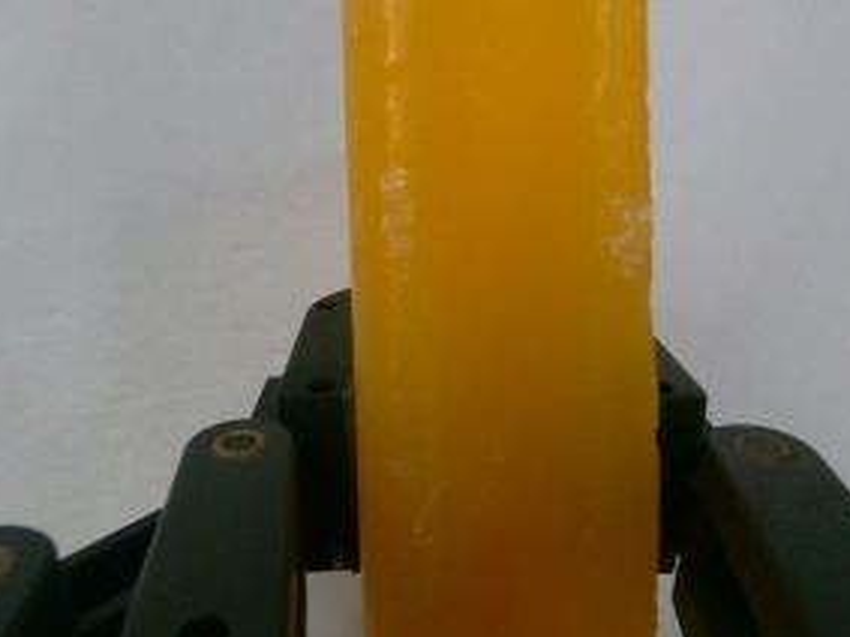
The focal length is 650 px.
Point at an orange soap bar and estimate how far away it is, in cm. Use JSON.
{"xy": [506, 398], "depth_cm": 7.2}
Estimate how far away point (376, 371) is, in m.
0.074
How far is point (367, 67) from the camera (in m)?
0.073
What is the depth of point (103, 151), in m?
0.129
